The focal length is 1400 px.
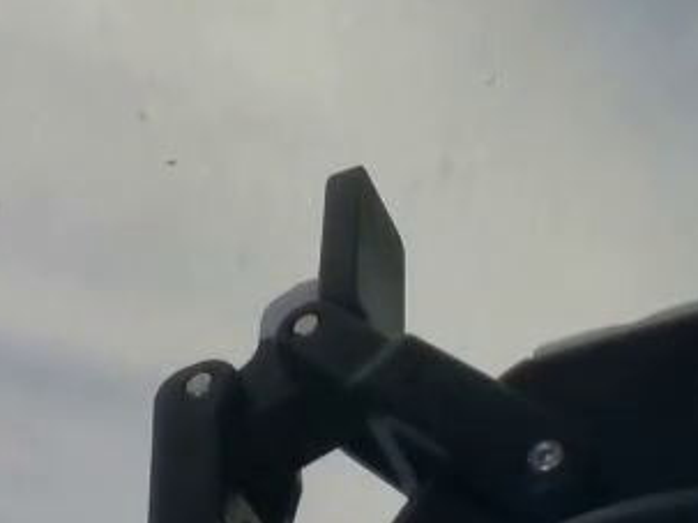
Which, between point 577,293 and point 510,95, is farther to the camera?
point 577,293

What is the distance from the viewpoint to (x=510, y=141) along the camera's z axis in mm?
617

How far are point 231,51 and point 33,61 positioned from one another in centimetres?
7.6

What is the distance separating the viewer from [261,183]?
1.989 feet

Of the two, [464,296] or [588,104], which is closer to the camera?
[588,104]

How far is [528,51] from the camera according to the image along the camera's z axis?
59.2 cm

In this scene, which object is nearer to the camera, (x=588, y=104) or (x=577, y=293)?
(x=588, y=104)

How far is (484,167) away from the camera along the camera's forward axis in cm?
62.3

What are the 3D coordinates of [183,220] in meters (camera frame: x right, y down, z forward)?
(-0.071, -0.018, 0.610)

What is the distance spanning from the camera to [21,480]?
0.68 metres

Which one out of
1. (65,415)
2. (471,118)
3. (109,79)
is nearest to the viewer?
(109,79)

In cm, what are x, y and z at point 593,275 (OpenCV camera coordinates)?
(11.8, 0.7, 67.0)

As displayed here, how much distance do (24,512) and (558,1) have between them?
35.4 centimetres

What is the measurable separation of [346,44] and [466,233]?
11.4 centimetres

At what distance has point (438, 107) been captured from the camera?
0.60 metres

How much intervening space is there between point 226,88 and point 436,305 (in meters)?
0.15

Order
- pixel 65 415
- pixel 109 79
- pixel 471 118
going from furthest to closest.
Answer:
pixel 65 415
pixel 471 118
pixel 109 79

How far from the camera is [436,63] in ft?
1.93

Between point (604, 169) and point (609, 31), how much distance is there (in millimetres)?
69

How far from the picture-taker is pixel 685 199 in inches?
25.69

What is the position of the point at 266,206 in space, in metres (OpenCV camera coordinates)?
(-0.036, -0.024, 0.614)

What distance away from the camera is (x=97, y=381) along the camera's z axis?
2.140 feet

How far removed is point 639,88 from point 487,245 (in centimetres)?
10.0
